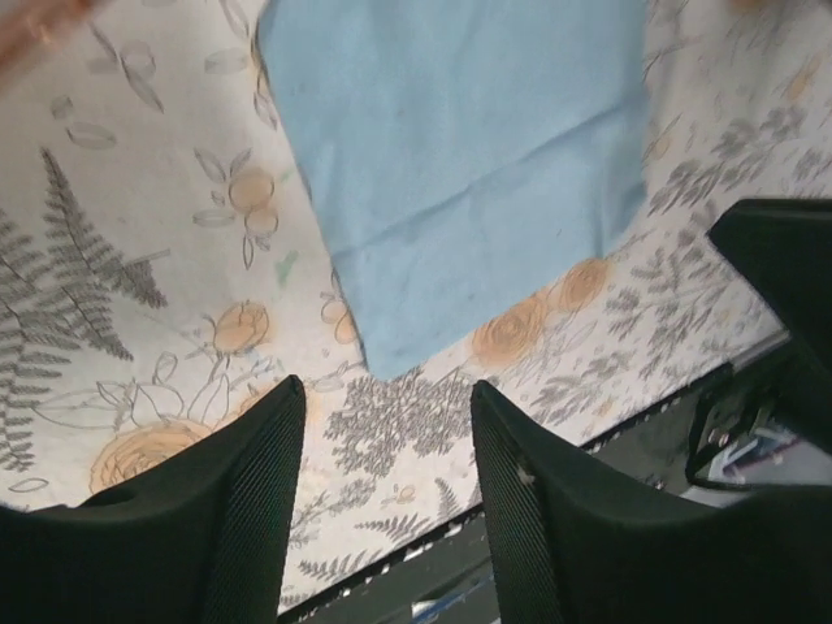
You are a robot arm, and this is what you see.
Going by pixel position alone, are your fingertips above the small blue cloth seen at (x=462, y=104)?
No.
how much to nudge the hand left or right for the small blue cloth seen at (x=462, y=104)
Right 0.9 in.
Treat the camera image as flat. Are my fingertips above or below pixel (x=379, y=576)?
Above.
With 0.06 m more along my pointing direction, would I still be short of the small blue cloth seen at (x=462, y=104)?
Yes.
